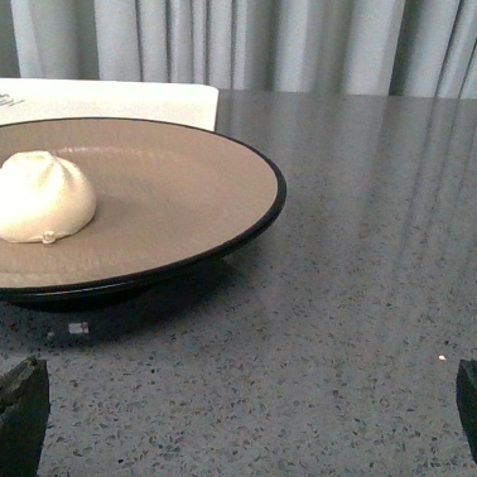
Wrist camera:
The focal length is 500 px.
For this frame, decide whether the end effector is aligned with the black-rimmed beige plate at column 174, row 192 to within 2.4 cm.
No.
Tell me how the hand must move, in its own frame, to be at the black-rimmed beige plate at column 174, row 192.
Left 2.5 cm, down 4.7 cm and forward 21.0 cm.
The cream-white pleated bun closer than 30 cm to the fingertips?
Yes.
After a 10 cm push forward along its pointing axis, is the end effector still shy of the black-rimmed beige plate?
Yes.
